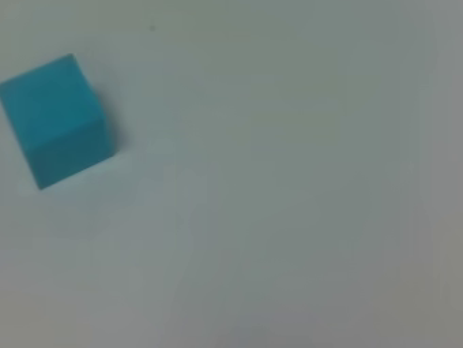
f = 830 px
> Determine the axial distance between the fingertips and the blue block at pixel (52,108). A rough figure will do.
Approx. 24 centimeters
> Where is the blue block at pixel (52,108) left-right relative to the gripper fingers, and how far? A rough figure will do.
Left: 5 centimeters
